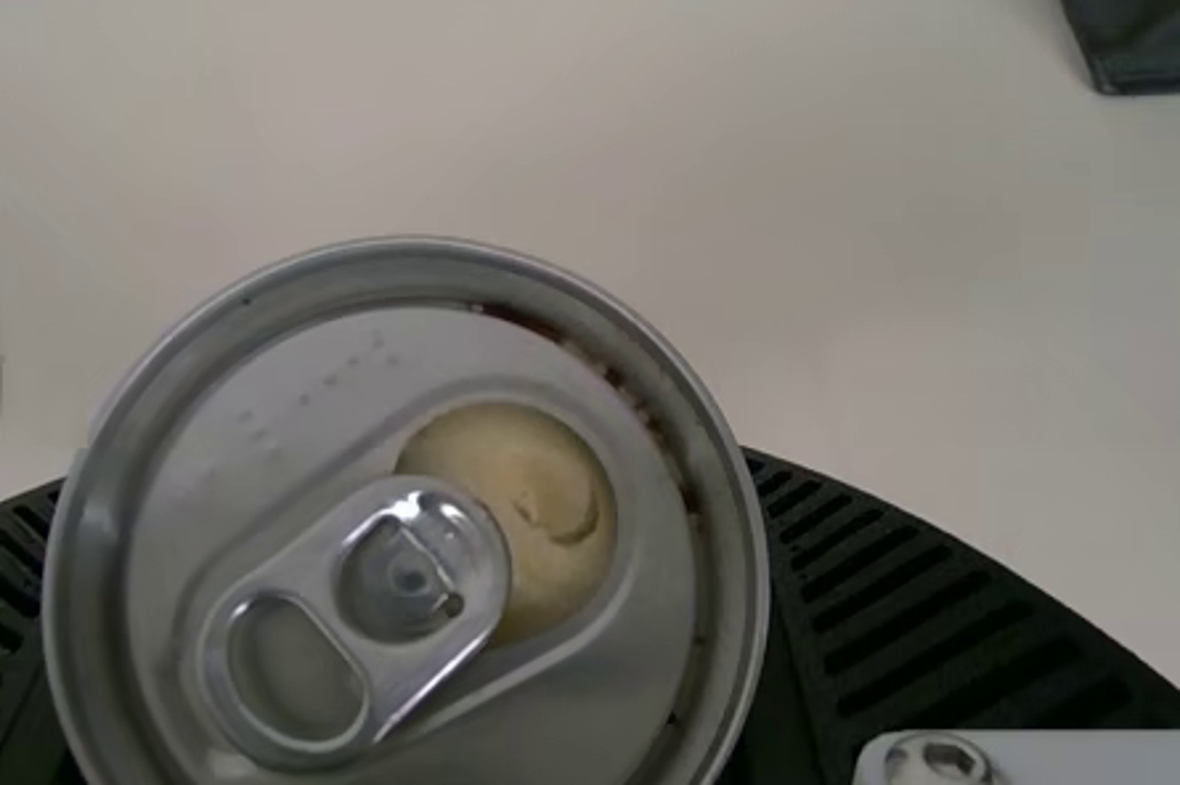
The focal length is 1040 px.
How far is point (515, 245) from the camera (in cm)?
30.3
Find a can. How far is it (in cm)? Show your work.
Position in the image: (409, 592)
Endpoints: (88, 442), (724, 760)
Size in the image = √((724 - 88)² + (760 - 442)²) = 711 px
True size ≈ 6.0 cm
Distance = focal length · true size / size in the image = 1040 · 6.0 / 711 = 8.8 cm
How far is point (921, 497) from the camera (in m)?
0.299
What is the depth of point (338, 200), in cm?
29.9
